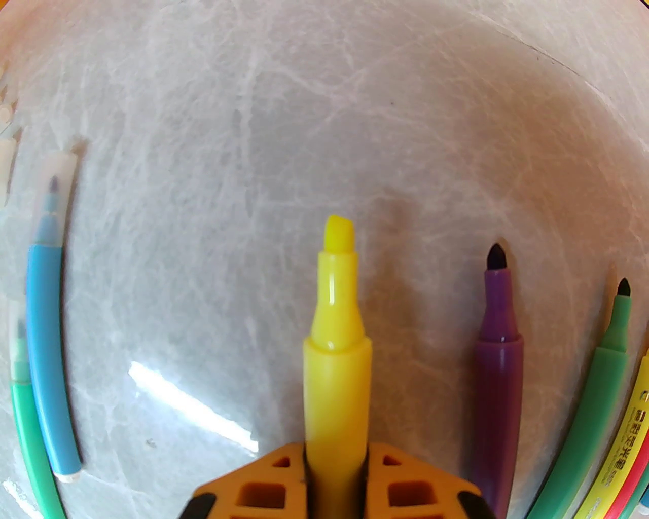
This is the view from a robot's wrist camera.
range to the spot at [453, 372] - 0.095m
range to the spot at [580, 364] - 0.093m
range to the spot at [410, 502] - 0.070m
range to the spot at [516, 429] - 0.083m
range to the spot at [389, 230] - 0.096m
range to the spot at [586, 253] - 0.094m
